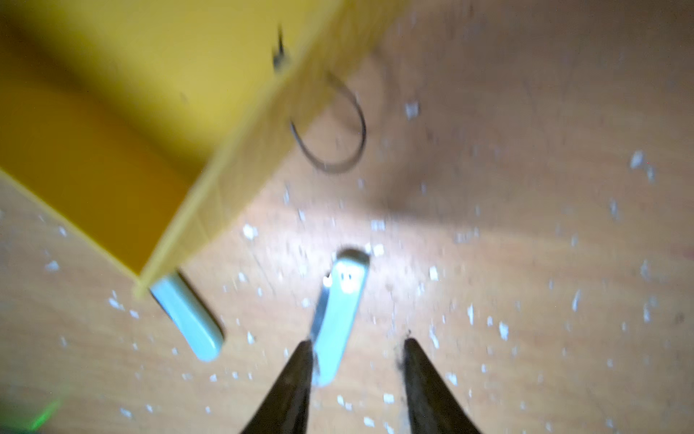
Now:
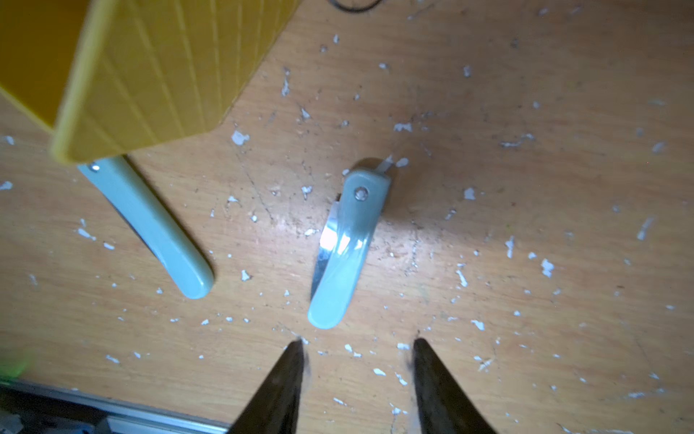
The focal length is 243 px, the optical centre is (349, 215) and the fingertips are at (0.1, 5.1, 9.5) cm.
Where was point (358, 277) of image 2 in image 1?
[348, 339]
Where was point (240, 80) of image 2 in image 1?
[252, 196]
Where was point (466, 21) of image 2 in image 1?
[420, 155]
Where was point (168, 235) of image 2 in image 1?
[187, 306]
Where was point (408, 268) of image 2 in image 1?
[389, 332]
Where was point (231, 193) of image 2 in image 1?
[241, 271]
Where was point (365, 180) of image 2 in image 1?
[350, 266]
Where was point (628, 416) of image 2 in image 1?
out of view
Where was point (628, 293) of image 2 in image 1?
[573, 352]
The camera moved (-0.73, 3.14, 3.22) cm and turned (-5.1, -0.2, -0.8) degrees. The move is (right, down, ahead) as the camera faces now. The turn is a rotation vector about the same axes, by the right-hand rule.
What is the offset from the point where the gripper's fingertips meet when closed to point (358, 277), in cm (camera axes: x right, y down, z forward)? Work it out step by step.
Same point in image 1: (348, 339)
Lens distortion: small, but non-square pixels can throw off triangulation
Depth ≈ 14.7 cm
Right of the camera ≈ 0.6 cm
Down from the camera ≈ 3.5 cm
From the fingertips = (right, down, depth) - fingertips = (0.6, 3.5, 14.7) - (0.1, 5.1, 9.5) = (0.5, -1.6, 5.2) cm
Between the fingers? no
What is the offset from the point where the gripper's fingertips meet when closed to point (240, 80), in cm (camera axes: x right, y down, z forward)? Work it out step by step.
Same point in image 1: (252, 196)
Lens distortion: small, but non-square pixels can throw off triangulation
Depth ≈ 10.6 cm
Right of the camera ≈ -4.7 cm
Down from the camera ≈ -5.5 cm
From the fingertips = (right, down, depth) - fingertips = (-4.7, -5.5, 10.6) - (0.1, 5.1, 9.5) = (-4.8, -10.6, 1.1) cm
Between the fingers? no
